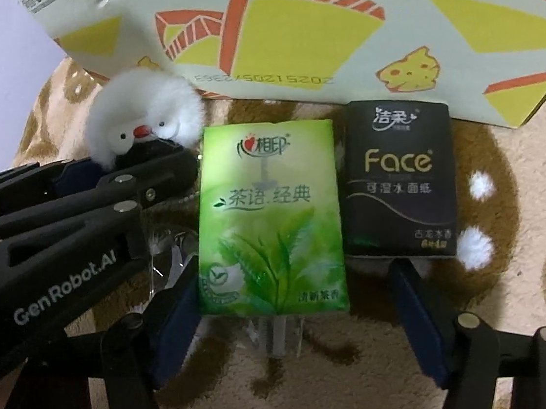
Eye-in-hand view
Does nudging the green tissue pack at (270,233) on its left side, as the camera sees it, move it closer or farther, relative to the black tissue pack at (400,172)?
closer
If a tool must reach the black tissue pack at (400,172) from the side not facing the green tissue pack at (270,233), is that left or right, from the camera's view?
right
